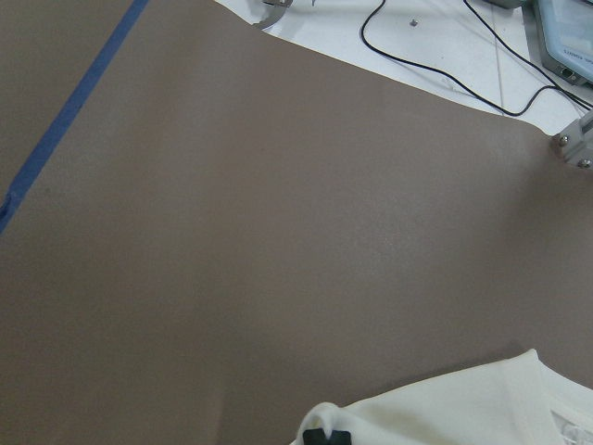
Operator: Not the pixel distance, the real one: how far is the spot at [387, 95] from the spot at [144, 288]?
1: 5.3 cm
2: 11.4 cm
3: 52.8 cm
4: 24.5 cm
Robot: 4
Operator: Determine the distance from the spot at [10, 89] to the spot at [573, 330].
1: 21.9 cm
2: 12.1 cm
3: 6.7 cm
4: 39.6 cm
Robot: 4
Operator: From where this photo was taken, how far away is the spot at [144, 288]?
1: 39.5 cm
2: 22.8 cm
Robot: 2
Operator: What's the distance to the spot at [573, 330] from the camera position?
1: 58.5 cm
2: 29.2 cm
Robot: 2
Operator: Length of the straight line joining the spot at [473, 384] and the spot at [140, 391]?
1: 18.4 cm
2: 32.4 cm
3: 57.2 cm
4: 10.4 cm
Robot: 1
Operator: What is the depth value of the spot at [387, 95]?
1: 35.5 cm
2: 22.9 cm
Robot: 1
